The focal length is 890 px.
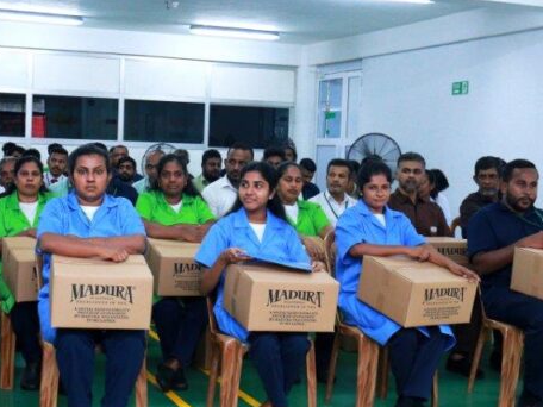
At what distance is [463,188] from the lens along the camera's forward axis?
34.3ft

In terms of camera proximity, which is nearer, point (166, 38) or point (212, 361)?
point (212, 361)

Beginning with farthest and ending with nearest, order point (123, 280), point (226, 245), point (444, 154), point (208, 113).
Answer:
point (208, 113) → point (444, 154) → point (226, 245) → point (123, 280)

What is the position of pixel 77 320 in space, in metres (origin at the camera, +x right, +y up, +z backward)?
(-0.76, -0.46, -3.42)

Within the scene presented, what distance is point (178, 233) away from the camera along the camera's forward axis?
16.2 ft

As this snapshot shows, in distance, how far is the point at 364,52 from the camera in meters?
12.0

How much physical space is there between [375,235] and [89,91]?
8364 mm

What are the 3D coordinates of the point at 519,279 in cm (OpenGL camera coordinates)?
(126, -39, -464)

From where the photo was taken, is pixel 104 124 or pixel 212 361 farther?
pixel 104 124

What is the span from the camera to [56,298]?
133 inches

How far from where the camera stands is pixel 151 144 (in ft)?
41.4

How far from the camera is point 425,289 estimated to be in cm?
401

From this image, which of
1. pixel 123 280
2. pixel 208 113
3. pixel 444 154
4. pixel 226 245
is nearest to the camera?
pixel 123 280

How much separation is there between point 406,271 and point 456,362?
1567 mm

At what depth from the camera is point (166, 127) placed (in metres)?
12.8

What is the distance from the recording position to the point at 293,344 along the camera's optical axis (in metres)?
3.87

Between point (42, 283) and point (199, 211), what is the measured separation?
1483 mm

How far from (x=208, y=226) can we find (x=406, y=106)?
674 centimetres

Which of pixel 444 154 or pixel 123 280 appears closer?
pixel 123 280

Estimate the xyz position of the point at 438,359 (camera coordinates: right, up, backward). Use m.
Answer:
(0.78, -0.74, -4.23)

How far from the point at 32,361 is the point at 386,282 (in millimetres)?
1897

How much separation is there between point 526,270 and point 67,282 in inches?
94.1

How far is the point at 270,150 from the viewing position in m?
6.47
